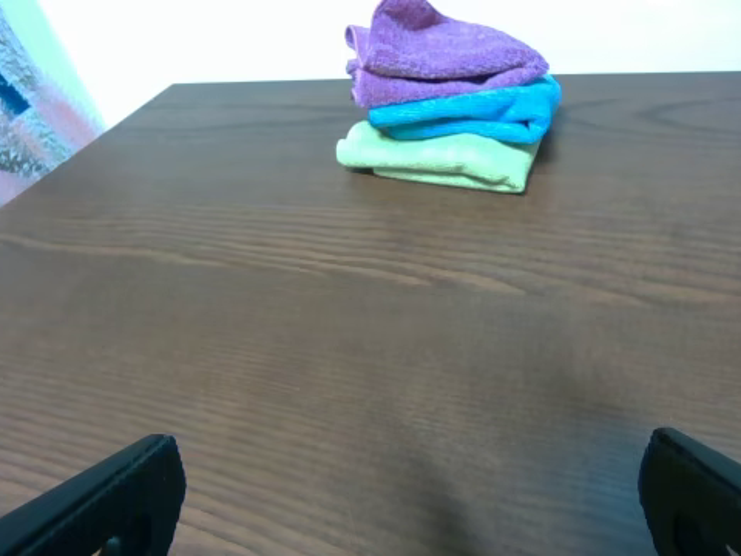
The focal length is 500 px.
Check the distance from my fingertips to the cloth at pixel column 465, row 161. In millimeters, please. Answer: I estimate 317 millimeters.
